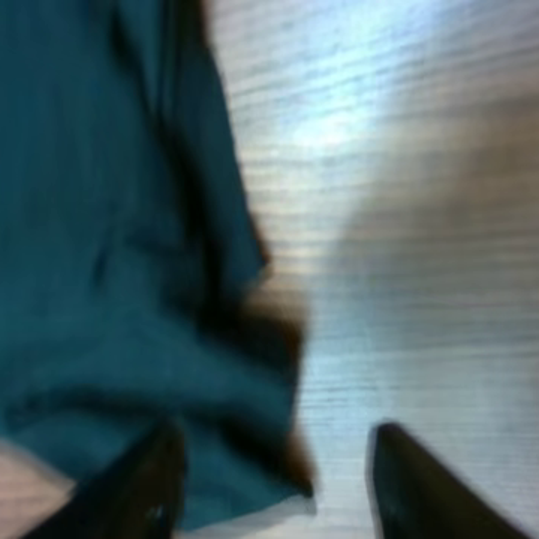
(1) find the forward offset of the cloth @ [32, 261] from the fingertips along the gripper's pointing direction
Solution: 3.6 inches
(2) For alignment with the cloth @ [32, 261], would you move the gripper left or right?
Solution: left
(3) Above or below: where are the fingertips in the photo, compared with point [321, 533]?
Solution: above
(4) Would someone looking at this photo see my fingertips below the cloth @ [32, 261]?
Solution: yes
